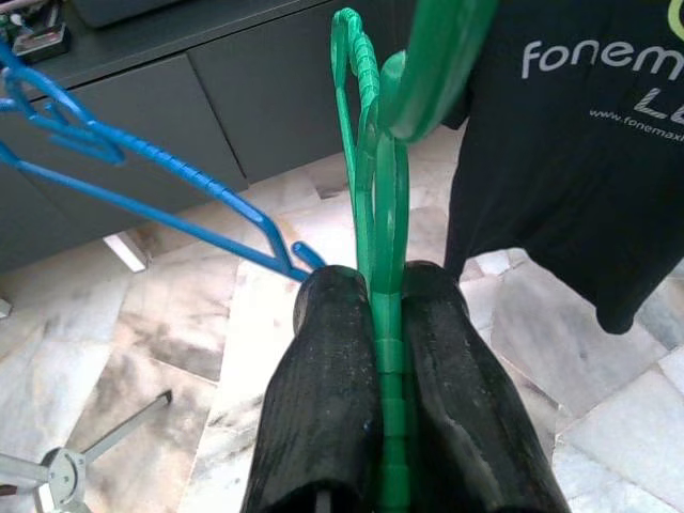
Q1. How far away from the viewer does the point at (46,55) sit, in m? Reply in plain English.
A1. The camera sees the point at (46,55) at a depth of 0.784 m.

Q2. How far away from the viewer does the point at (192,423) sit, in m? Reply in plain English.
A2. The camera sees the point at (192,423) at a depth of 0.897 m.

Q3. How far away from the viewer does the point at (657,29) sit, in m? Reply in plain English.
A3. The camera sees the point at (657,29) at a depth of 0.391 m.

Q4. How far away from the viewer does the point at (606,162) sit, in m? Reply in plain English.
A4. The camera sees the point at (606,162) at a depth of 0.528 m.

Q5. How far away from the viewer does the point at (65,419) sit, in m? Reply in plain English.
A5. The camera sees the point at (65,419) at a depth of 0.950 m.

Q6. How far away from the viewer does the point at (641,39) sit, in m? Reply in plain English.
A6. The camera sees the point at (641,39) at a depth of 0.404 m.

